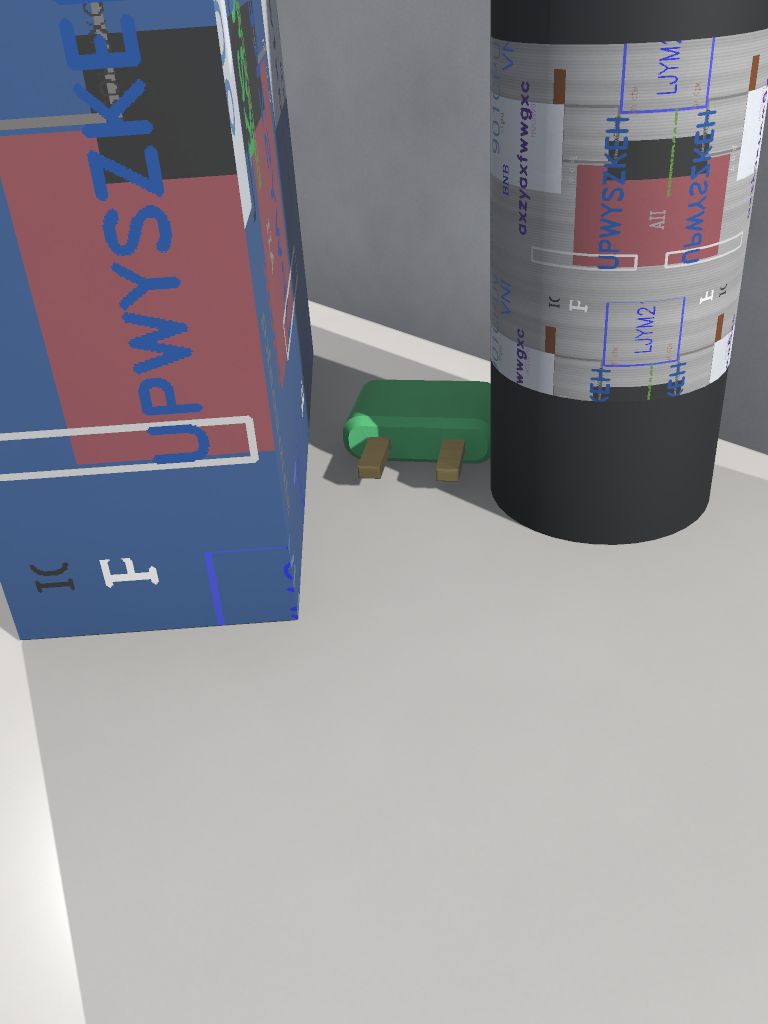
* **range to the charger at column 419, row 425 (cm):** 27.3
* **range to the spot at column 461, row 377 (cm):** 33.2
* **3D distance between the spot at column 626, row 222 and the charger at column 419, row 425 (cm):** 9.4
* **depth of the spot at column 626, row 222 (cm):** 19.6
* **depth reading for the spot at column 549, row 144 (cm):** 19.5
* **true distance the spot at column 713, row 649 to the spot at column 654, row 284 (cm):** 8.0
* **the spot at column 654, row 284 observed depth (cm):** 20.3
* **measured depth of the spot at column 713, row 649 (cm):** 20.3
